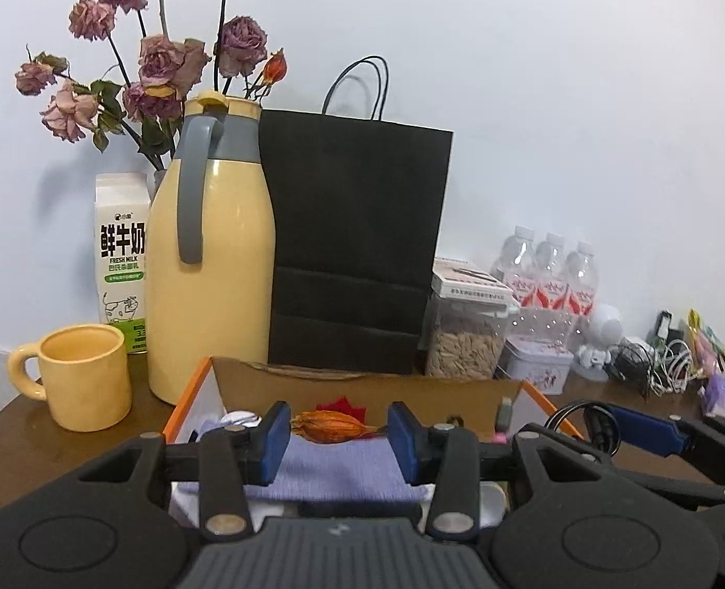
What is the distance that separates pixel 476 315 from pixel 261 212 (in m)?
0.30

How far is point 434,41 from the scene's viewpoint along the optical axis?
510 mm

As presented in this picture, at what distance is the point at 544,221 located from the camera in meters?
0.60

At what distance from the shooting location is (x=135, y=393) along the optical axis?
1.204ft

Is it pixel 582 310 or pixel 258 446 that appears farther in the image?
pixel 582 310

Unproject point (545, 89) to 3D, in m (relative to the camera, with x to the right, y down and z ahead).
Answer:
(0.310, -0.346, 0.535)

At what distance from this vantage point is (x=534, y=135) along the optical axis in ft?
1.83

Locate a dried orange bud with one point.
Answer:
(330, 426)

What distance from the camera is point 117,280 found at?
0.41 m

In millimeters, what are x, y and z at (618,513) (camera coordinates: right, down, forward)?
(48, 39, 52)

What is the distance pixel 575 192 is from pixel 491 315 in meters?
0.31

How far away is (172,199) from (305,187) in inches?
7.35

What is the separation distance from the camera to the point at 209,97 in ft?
0.92

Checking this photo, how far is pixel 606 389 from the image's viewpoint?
1.848 ft

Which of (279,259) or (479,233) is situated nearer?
(279,259)

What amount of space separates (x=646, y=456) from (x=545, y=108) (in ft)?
1.79

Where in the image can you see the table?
(5, 436)

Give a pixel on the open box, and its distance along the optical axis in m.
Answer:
(447, 384), 0.371 m

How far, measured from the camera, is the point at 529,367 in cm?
50.7

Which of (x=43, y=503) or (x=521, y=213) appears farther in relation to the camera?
(x=521, y=213)
